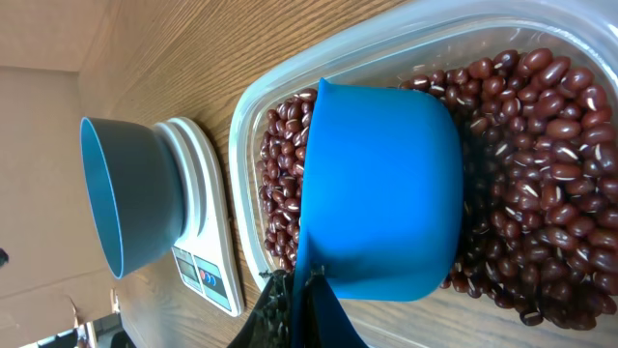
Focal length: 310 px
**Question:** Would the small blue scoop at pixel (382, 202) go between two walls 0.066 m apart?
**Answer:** Yep.

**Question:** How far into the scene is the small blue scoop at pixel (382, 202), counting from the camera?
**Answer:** 0.092 m.

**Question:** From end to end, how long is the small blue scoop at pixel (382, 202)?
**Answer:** 0.071 m.

